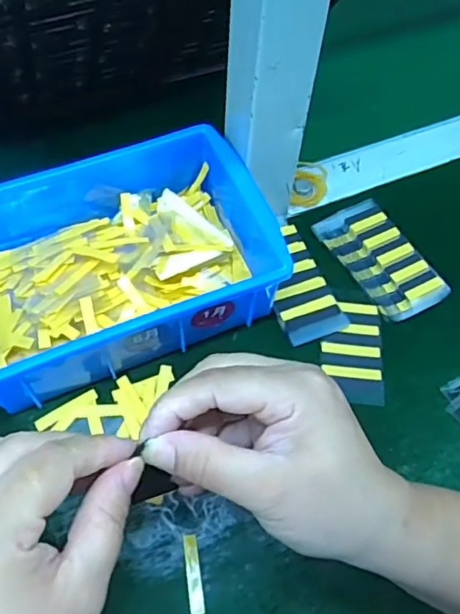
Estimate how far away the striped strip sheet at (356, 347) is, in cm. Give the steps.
Edge pixels: (349, 302), (353, 403)
Real size ≈ 6.9 cm
Size in the image = √((353 - 349)² + (403 - 302)²) = 101 px
Focal length ≈ 560 px
Distance = focal length · real size / size in the image = 560 · 6.9 / 101 = 38.3 cm
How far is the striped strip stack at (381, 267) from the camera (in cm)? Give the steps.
Edge pixels: (340, 210), (425, 310)
Real size ≈ 9.7 cm
Size in the image = √((425 - 340)² + (310 - 210)²) = 131 px
Distance = focal length · real size / size in the image = 560 · 9.7 / 131 = 41.5 cm
